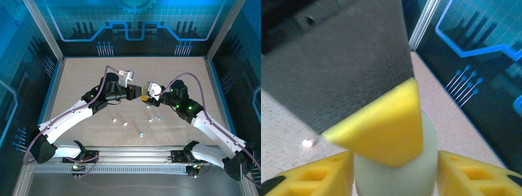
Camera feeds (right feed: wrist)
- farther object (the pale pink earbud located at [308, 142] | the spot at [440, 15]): The spot at [440, 15]
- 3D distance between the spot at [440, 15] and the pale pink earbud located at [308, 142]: 75 cm
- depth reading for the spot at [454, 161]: 7 cm
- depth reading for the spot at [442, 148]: 47 cm
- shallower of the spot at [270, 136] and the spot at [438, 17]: The spot at [270, 136]
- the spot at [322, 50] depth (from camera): 5 cm
